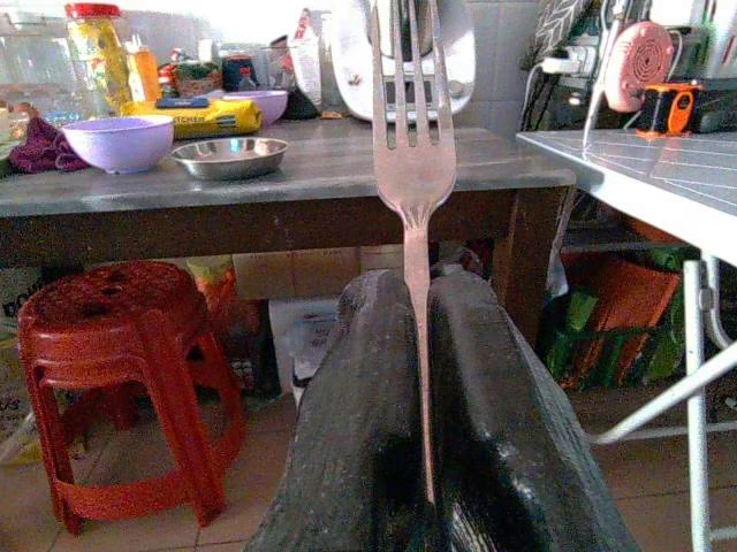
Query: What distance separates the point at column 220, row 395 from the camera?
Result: ~111.2 centimetres
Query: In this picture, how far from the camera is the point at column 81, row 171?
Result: ~65.9 centimetres
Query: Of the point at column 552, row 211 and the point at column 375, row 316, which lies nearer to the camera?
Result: the point at column 375, row 316
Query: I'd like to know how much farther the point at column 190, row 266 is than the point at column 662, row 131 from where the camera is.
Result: ~31.8 centimetres
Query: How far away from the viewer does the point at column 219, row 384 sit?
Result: ~109.9 centimetres
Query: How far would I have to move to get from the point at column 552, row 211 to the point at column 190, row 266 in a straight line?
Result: ~86.2 centimetres
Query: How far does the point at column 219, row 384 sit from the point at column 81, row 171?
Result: ~60.4 centimetres
